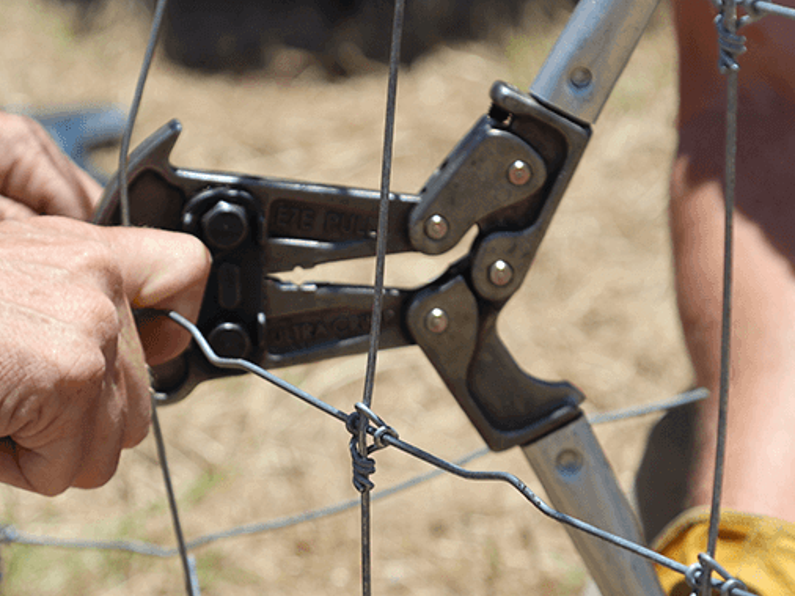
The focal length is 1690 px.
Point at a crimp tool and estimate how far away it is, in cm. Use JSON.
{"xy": [344, 225], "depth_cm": 58.2}
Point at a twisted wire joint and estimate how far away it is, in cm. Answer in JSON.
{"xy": [732, 16], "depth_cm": 47.6}
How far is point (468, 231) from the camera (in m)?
0.570
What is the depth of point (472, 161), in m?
0.553
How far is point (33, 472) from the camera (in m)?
0.549
